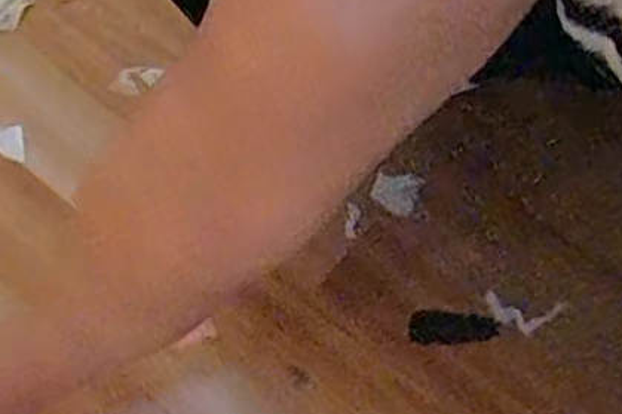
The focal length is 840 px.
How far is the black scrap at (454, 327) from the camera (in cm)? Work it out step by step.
Edge pixels: (407, 327), (501, 327)
Physical size ≈ 7.0 cm
Size in the image = 501 - 407 = 94 px
Distance = focal length · physical size / size in the image = 840 · 7.0 / 94 = 62.6 cm
